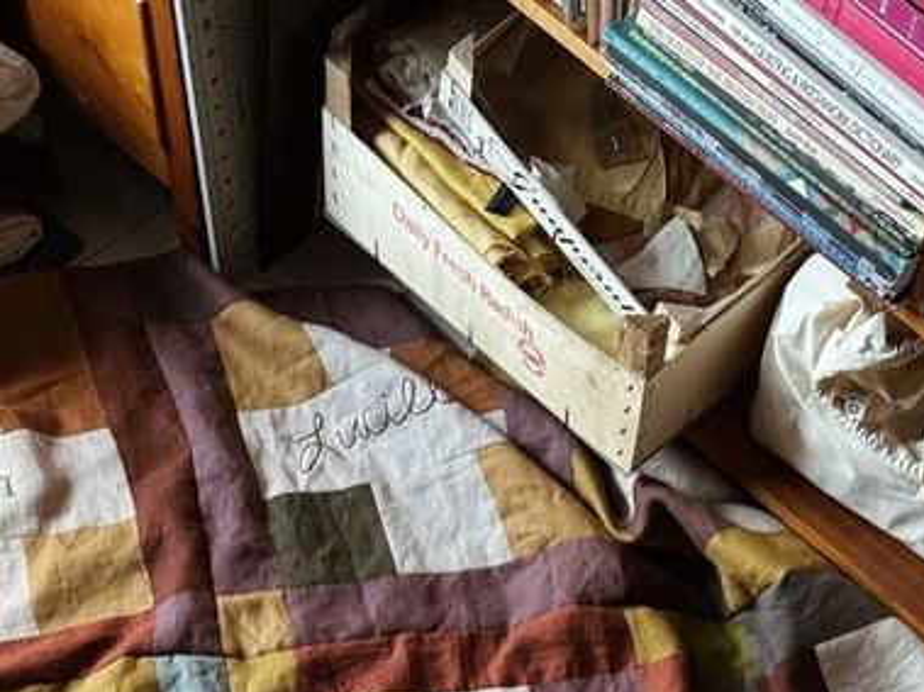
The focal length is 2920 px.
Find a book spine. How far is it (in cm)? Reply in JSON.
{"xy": [759, 188], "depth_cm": 209.7}
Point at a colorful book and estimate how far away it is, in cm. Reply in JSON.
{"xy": [766, 147], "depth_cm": 207.6}
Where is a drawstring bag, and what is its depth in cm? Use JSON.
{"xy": [886, 422], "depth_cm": 219.7}
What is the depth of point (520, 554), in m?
2.276
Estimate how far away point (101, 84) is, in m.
2.376
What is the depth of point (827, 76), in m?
2.011
